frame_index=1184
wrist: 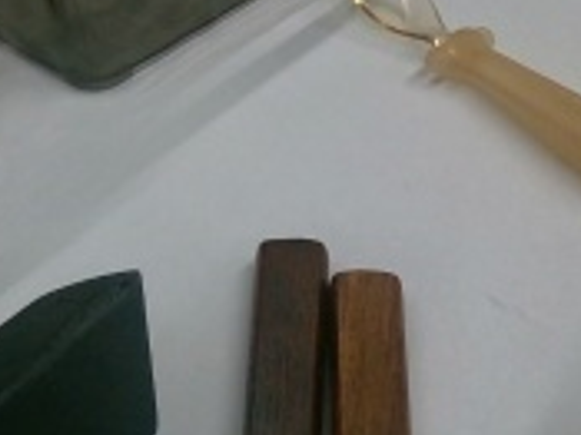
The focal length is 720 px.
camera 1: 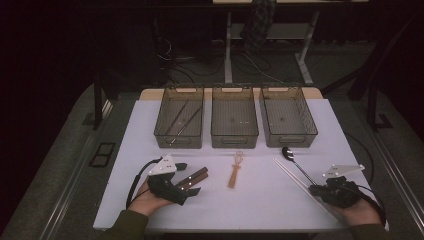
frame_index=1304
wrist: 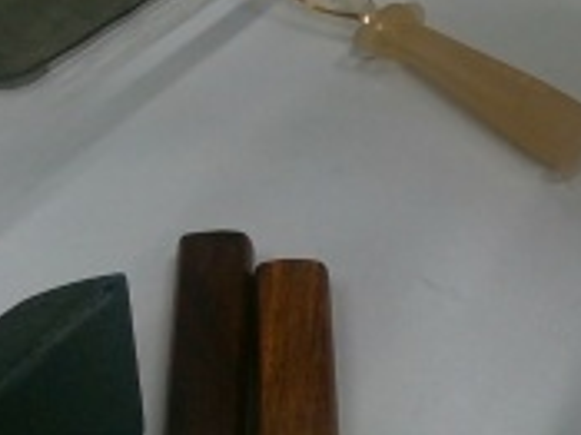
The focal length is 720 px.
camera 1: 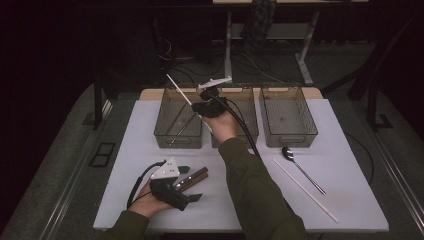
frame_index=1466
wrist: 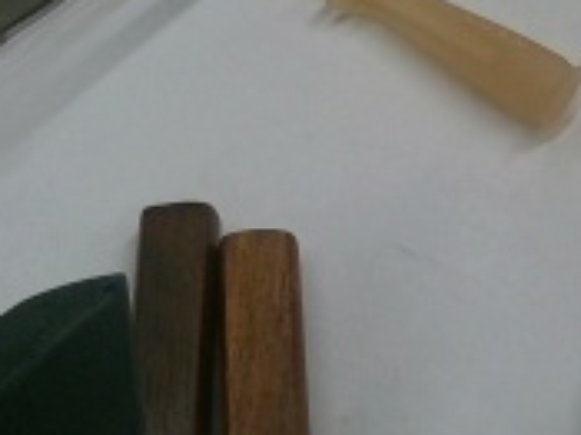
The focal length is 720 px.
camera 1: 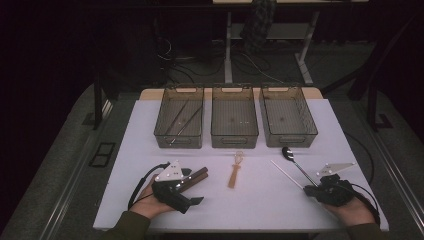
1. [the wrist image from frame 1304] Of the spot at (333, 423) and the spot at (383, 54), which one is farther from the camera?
spot at (383, 54)
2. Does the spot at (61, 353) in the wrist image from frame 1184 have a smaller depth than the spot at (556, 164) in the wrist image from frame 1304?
Yes.
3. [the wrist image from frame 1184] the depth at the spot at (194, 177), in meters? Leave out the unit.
0.197
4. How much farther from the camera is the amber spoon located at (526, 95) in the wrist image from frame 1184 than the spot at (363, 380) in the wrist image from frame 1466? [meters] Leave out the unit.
0.064
